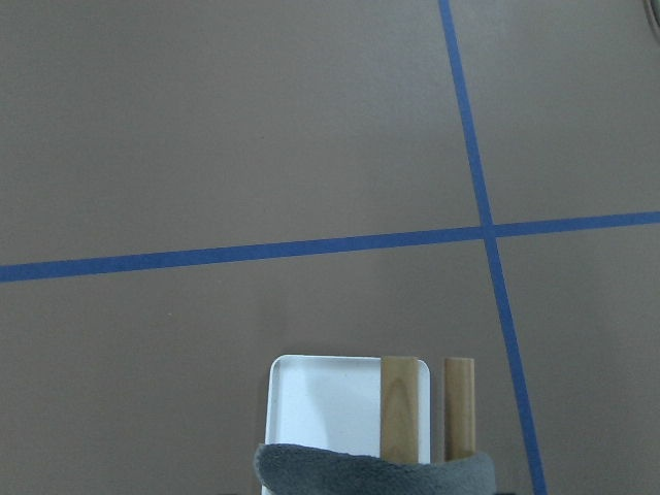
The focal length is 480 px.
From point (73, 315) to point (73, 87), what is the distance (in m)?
0.149

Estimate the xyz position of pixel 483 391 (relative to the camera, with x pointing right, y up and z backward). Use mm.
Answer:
(107, -99, -335)

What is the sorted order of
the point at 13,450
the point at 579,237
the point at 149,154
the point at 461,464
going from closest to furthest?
the point at 461,464
the point at 13,450
the point at 149,154
the point at 579,237

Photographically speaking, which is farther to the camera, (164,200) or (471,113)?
(471,113)

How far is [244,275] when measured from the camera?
0.314 metres

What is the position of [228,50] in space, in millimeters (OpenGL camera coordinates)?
(-74, 145, -346)

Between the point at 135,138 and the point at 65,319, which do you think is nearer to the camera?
the point at 65,319

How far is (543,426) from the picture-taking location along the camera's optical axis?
0.341 metres

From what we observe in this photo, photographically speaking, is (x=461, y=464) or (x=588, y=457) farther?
(x=588, y=457)

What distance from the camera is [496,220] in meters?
0.368

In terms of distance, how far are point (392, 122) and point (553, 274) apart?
0.171 meters

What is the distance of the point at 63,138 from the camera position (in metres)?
0.306

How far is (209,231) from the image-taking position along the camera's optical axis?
0.315m

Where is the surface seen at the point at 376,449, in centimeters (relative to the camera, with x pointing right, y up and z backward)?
(3.0, -12.8, -30.8)

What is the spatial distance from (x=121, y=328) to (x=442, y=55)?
316mm

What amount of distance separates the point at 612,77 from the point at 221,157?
35.3cm

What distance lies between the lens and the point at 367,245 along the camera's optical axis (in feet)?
1.112

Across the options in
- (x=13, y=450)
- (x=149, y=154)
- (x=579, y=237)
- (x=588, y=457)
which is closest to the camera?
(x=13, y=450)

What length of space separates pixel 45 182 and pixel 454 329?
0.286 m

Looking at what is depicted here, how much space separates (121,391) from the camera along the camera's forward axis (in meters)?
0.283

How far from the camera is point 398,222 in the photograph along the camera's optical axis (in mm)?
348

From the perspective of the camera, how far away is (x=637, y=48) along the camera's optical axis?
44.3 centimetres

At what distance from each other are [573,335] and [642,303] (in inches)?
2.88
